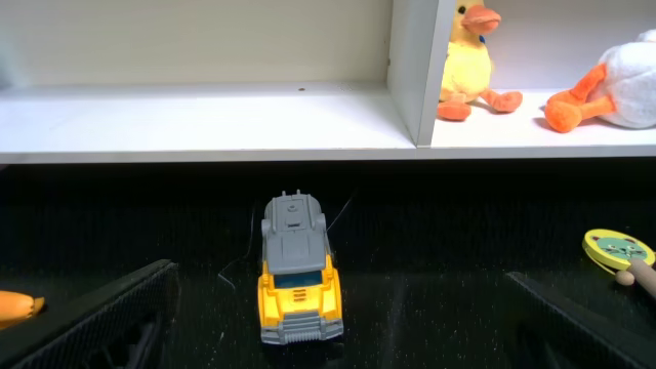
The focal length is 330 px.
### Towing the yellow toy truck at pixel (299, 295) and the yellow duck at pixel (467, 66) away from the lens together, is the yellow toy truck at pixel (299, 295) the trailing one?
yes

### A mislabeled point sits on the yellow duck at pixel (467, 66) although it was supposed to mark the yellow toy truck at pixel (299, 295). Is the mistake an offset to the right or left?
right

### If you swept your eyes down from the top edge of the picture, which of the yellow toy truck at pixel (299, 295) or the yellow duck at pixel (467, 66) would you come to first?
the yellow duck

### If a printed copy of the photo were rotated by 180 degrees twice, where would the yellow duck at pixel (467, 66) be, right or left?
right

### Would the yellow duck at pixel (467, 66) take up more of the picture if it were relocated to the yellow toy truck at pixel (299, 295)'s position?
yes

